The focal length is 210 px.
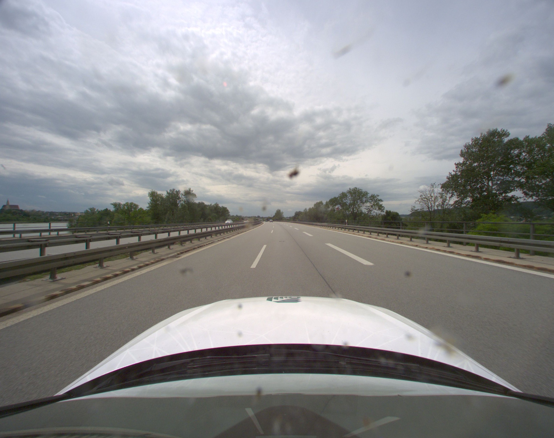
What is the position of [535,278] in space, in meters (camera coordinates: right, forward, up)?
(5.67, 4.62, -1.34)

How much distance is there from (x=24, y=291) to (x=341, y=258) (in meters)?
8.18

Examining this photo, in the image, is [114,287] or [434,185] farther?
[434,185]

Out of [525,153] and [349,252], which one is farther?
[525,153]

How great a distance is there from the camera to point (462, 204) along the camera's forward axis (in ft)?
166

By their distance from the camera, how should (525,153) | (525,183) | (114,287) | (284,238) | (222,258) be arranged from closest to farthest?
(114,287) < (222,258) < (284,238) < (525,183) < (525,153)

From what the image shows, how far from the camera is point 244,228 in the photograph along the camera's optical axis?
3294 centimetres

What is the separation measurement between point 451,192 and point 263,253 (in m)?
57.6

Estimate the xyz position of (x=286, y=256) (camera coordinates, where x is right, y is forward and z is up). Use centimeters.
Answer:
(22, 840, -155)

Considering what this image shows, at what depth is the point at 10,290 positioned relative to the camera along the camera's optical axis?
4212mm

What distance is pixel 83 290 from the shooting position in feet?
15.4

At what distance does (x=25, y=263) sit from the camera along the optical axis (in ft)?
14.0

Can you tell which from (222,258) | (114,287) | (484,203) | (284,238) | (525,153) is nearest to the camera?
(114,287)

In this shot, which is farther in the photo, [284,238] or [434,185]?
[434,185]

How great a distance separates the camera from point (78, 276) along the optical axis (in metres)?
5.35

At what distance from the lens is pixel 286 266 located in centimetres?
660

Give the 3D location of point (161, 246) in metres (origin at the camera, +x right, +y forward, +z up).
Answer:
(-6.20, 10.76, -1.45)

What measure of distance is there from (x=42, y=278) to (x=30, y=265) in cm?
96

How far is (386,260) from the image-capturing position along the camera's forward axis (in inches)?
278

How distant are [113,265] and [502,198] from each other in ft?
191

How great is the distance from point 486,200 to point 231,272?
53.5m

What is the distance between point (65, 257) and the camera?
507 centimetres

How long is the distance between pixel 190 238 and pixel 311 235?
9944 mm
